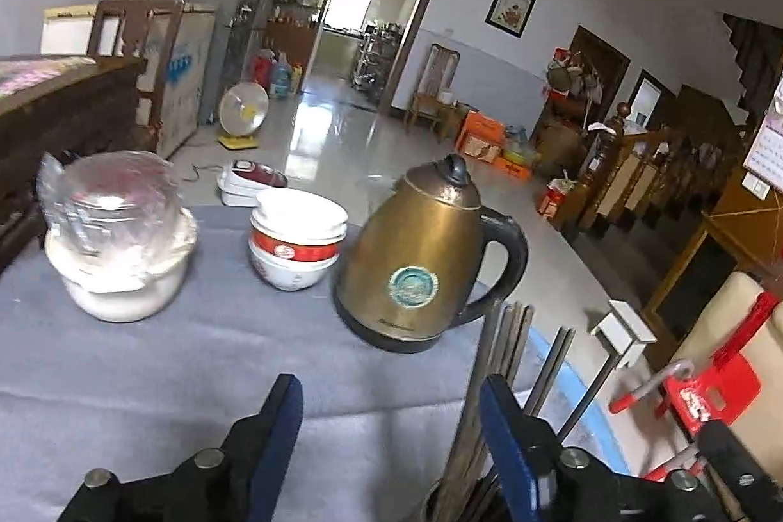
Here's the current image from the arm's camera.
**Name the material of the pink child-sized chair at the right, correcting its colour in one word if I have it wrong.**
Red

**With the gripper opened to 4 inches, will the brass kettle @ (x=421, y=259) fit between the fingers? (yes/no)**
no

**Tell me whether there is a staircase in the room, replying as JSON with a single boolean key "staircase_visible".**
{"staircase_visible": true}

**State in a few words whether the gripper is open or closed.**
The gripper is open.

